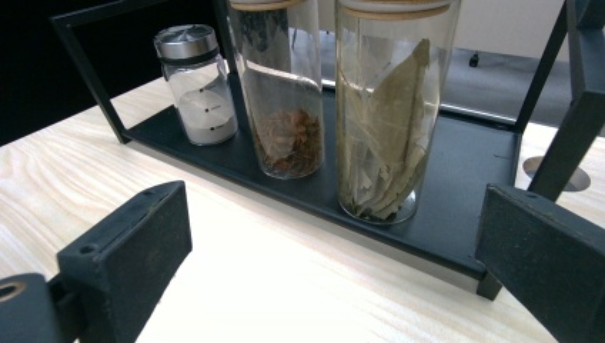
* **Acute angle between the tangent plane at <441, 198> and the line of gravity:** 89 deg
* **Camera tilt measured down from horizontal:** 39 deg
